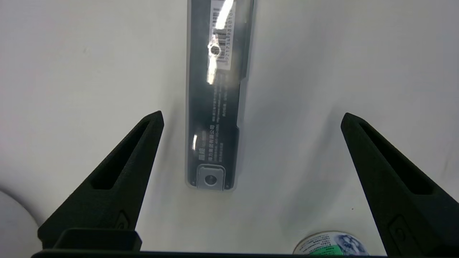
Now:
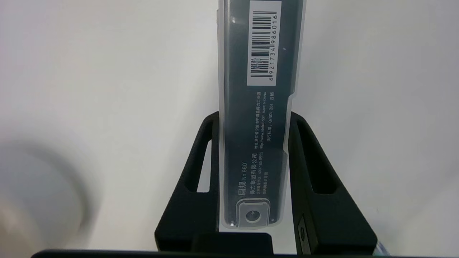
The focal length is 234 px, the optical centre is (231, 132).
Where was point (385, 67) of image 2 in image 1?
[336, 58]
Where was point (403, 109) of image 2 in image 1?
[361, 101]
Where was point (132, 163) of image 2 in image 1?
hidden
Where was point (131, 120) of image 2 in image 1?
[79, 141]
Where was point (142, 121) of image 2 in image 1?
[90, 141]
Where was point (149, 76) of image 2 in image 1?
[89, 92]
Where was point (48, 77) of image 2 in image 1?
out of view
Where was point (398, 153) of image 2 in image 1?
hidden
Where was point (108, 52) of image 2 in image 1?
[40, 71]
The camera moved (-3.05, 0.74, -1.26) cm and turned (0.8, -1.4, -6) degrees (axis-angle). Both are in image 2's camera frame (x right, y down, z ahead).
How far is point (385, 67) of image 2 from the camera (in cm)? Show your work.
Match in image 1: (336, 58)
Lens distortion: small
Corrected for the turn = (336, 58) rotated by (-0.8, 1.4, 6) degrees = (350, 72)
Disparity in x = 350 − 385 = -35 px
Pixels from centre = 350 − 231 = 119 px
Depth = (focal length × move right − pixels from centre × move ahead) ÷ disparity = (234 × (-3.05) − 119 × (-1.26)) ÷ (-35) = (-713.7 − (-149.94)) ÷ (-35) = -563.76 ÷ (-35) = 16.1 cm
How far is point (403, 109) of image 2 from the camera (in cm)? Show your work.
Match in image 1: (361, 101)
Lens distortion: small
Corrected for the turn = (361, 101) rotated by (-0.8, 1.4, 6) degrees = (371, 118)
Disparity in x = 371 − 403 = -32 px
Pixels from centre = 371 − 231 = 140 px
Depth = (focal length × move right − pixels from centre × move ahead) ÷ disparity = (234 × (-3.05) − 140 × (-1.26)) ÷ (-32) = (-713.7 − (-176.4)) ÷ (-32) = -537.3 ÷ (-32) = 16.8 cm
